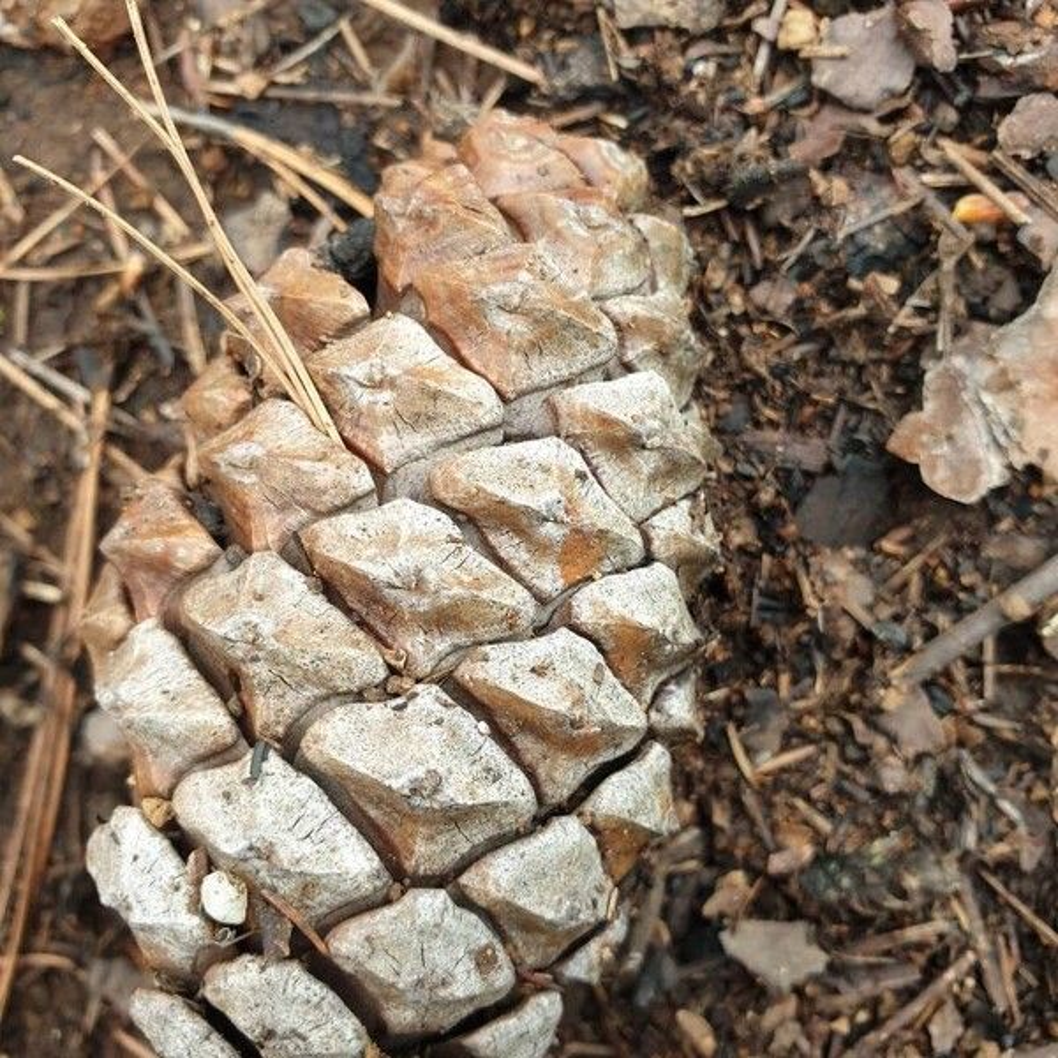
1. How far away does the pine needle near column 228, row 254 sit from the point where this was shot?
Roughly 0.23 metres.
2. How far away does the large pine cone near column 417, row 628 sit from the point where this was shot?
Roughly 0.21 metres.
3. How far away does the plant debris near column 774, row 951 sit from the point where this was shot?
Roughly 0.26 metres.
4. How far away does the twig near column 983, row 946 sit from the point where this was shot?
Roughly 0.25 metres.
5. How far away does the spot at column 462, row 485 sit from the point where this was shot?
Roughly 0.21 metres.
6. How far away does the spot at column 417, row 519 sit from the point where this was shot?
Roughly 0.21 metres.
